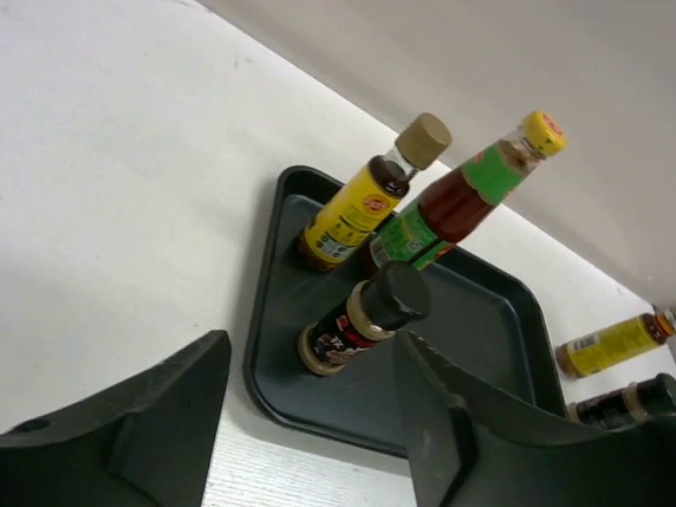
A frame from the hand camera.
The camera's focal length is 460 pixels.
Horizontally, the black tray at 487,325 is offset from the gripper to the right.
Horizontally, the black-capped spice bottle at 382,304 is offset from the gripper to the right.
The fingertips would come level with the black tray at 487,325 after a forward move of 20.4 centimetres.
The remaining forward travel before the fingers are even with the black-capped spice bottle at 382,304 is 8.5 centimetres.
